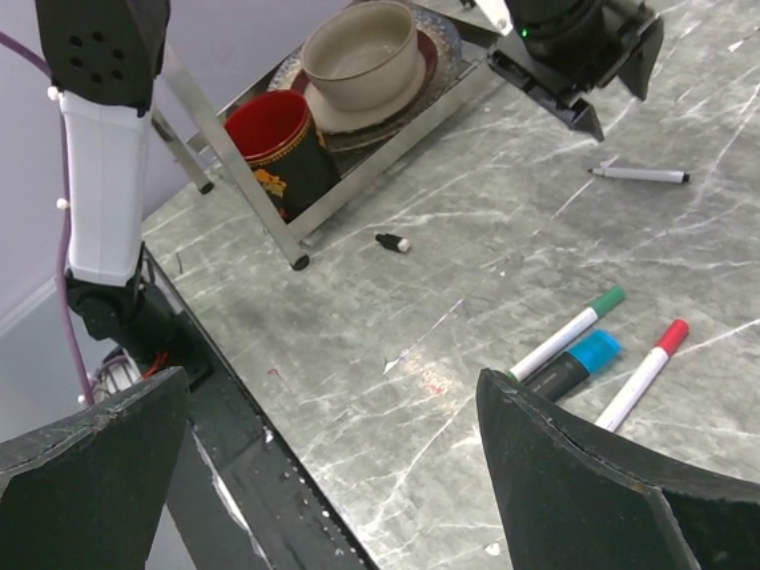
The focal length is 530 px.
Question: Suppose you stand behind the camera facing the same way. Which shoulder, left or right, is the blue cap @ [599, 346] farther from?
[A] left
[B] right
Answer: A

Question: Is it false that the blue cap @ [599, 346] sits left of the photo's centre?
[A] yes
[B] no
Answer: A

